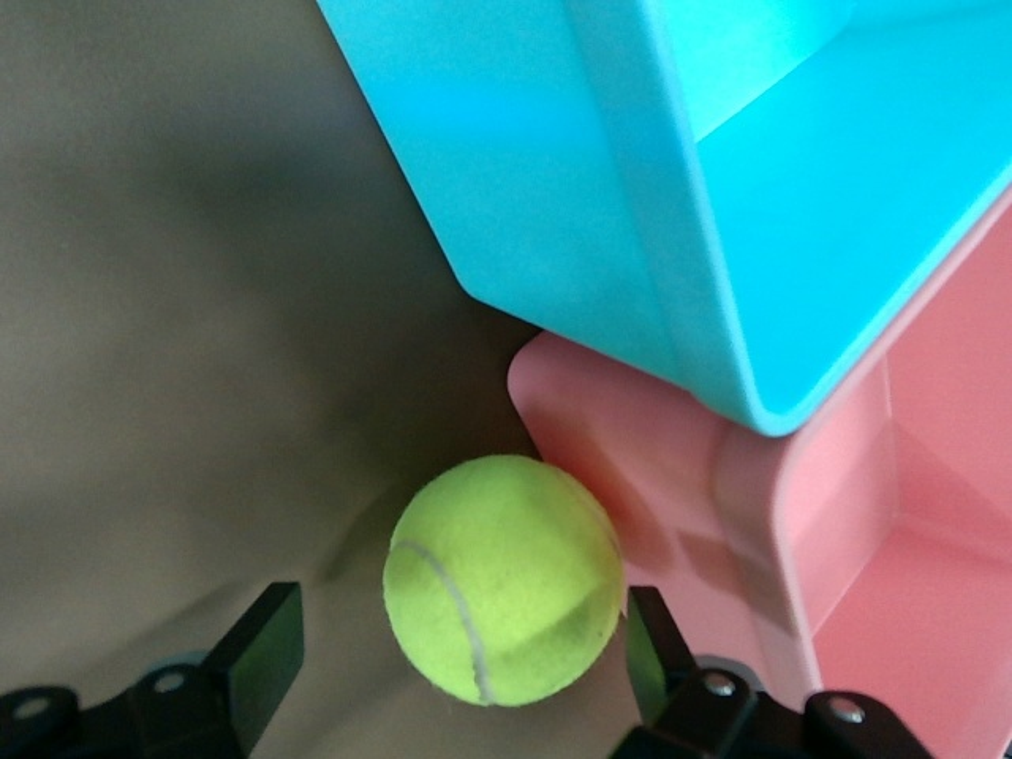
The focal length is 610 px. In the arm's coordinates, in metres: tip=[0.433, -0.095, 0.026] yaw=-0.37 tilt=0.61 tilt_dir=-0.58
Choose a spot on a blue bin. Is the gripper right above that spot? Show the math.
Blue bin: at (796, 185)
Where the gripper would land: (469, 604)
Gap right in the image ≈ 0.106 m
Gap up in the image ≈ 0.110 m
Image right, in the arm's axes = (cos(yaw), sin(yaw)) = (cos(-0.37), sin(-0.37)) = (0.932, -0.362)
Image up, in the arm's axes = (-sin(yaw), cos(yaw)) = (0.362, 0.932)
Move = gap right × image right + gap up × image up = 0.106 × (0.932, -0.362) + 0.110 × (0.362, 0.932) = (0.139, 0.064) m
New position = tip + move = (0.433, -0.095) + (0.139, 0.064) = (0.572, -0.031) m
Distance to move = √(0.139² + 0.064²) = 0.153 m
Lined up (within 0.02 m)? 0.153 ≥ 0.02, so no
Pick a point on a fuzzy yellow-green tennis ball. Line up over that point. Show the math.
Fuzzy yellow-green tennis ball: at (503, 584)
Where the gripper would land: (469, 604)
Gap right in the image ≈ 0.000 m
Gap up in the image ≈ 0.015 m
Image right, in the arm's axes = (cos(yaw), sin(yaw)) = (cos(-0.37), sin(-0.37)) = (0.932, -0.362)
Image up, in the arm's axes = (-sin(yaw), cos(yaw)) = (0.362, 0.932)
Move = gap right × image right + gap up × image up = 0.000 × (0.932, -0.362) + 0.015 × (0.362, 0.932) = (0.005, 0.014) m
New position = tip + move = (0.433, -0.095) + (0.005, 0.014) = (0.438, -0.081) m
Distance to move = √(0.005² + 0.014²) = 0.015 m
Lined up to begin with (within 0.02 m)? 0.015 < 0.02, so yes
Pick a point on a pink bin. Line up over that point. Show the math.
Pink bin: at (834, 554)
Where the gripper would land: (469, 604)
Gap right in the image ≈ 0.286 m
Gap up in the image ≈ -0.097 m, ignoring height (the point only appears above the landing spot because of the viewpoint)
Image right, in the arm's axes = (cos(yaw), sin(yaw)) = (cos(-0.37), sin(-0.37)) = (0.932, -0.362)
Image up, in the arm's axes = (-sin(yaw), cos(yaw)) = (0.362, 0.932)
Move = gap right × image right + gap up × image up = 0.286 × (0.932, -0.362) + (-0.097) × (0.362, 0.932) = (0.231, -0.194) m
New position = tip + move = (0.433, -0.095) + (0.231, -0.194) = (0.664, -0.289) m
Distance to move = √(0.231² + (-0.194)²) = 0.302 m
Lined up to begin with (within 0.02 m)? 0.302 ≥ 0.02, so no
